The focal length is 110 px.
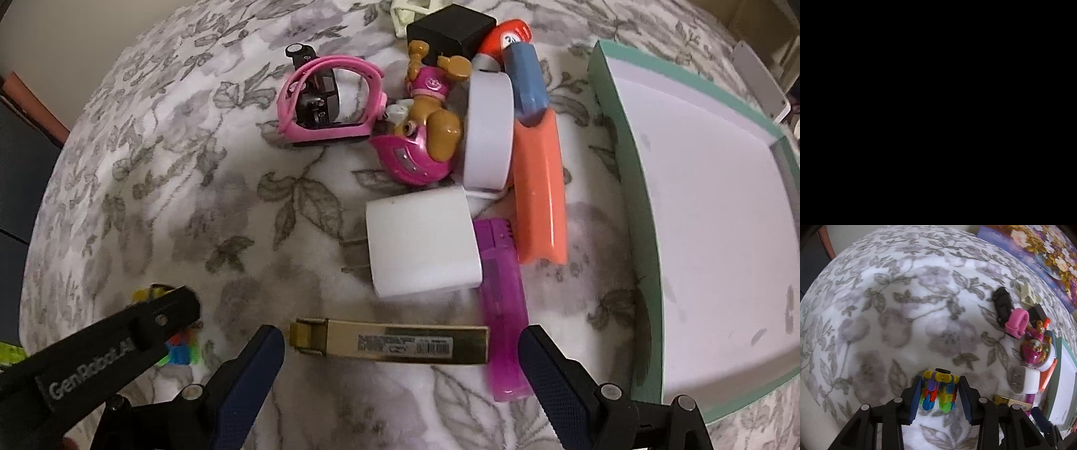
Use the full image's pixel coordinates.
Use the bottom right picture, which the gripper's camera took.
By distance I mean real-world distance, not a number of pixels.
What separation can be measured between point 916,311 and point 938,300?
0.126 ft

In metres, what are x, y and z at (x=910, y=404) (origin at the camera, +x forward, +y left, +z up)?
(0.067, 0.020, -0.046)

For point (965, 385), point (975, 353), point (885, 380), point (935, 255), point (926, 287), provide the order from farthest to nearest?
1. point (935, 255)
2. point (926, 287)
3. point (975, 353)
4. point (885, 380)
5. point (965, 385)

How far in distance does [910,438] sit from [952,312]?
7.39 inches

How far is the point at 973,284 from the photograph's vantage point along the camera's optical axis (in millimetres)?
184

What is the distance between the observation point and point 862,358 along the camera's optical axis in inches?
5.03

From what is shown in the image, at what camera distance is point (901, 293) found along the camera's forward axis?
0.164 metres

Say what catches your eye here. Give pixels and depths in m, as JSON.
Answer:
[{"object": "colourful block toy", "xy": [939, 392], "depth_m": 0.101}]

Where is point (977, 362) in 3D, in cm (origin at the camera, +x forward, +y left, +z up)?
(14.2, -5.2, -3.3)

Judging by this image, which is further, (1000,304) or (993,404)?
(1000,304)

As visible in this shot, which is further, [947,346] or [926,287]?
[926,287]

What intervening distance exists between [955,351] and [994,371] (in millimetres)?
64

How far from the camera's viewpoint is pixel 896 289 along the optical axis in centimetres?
16.5

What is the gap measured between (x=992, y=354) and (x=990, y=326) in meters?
0.043

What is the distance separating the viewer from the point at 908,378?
5.01 inches

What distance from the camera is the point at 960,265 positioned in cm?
19.9

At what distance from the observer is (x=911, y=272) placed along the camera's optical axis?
0.180m

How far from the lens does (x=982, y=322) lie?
0.162 m
